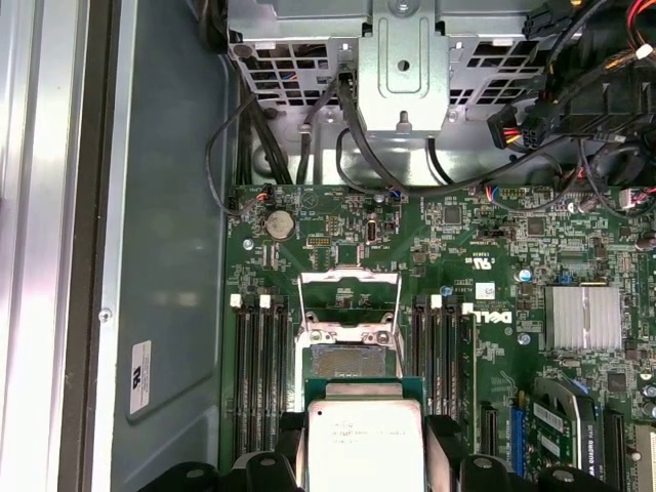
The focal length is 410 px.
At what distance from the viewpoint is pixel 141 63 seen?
0.164 metres

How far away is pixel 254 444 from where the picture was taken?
282 millimetres

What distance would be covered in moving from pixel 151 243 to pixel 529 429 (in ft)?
0.815

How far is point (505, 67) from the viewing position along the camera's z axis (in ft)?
0.807

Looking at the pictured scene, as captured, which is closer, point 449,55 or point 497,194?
point 449,55

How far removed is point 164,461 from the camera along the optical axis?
8.25 inches

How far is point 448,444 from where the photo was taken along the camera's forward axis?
4.77 inches

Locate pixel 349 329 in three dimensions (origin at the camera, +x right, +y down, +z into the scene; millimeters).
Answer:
(14, 54, 279)

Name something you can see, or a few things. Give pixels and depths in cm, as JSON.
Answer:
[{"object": "cpu cover", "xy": [349, 292], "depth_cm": 28.9}]

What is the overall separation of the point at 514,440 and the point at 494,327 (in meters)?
0.076

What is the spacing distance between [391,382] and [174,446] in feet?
0.463

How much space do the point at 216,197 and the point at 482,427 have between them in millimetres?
235

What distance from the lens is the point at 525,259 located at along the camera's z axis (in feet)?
0.927

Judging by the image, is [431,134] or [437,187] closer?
[431,134]

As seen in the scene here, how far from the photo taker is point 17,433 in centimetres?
32.0

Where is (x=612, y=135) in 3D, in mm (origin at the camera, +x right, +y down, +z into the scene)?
(170, -69, 240)

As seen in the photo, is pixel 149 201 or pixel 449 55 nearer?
pixel 149 201

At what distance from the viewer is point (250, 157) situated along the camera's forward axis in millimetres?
318
